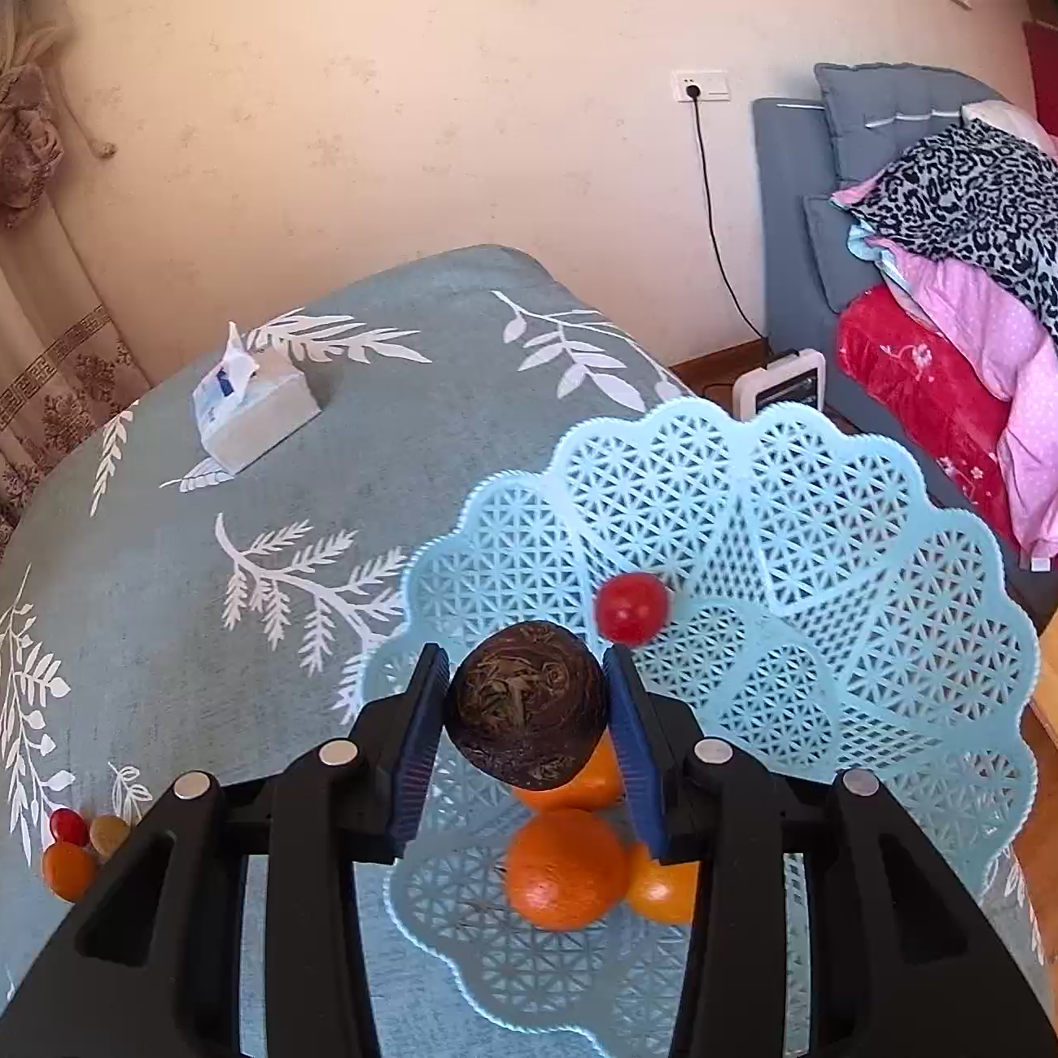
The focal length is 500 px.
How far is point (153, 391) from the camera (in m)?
0.48
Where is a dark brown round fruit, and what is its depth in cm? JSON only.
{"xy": [527, 709], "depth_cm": 10.1}
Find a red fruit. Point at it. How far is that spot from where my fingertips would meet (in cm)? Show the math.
Where the fingertips would meet: pixel (525, 672), depth ≈ 12.9 cm
Red fruit: pixel (633, 609), depth ≈ 17.7 cm
Ahead = object depth - fingertip depth = 17.7 - 12.9 = 4.8 cm
Right of the fingertips ≈ 4.0 cm
Down from the fingertips ≈ -0.9 cm
Total distance = sqrt(ahead^2 + right^2 + down^2) = sqrt(4.8^2 + 4.0^2 + (-0.9)^2) = 6.3 cm
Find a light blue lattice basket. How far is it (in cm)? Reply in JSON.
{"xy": [812, 570], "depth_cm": 17.1}
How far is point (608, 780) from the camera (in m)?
0.14
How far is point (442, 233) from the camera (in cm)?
99.4
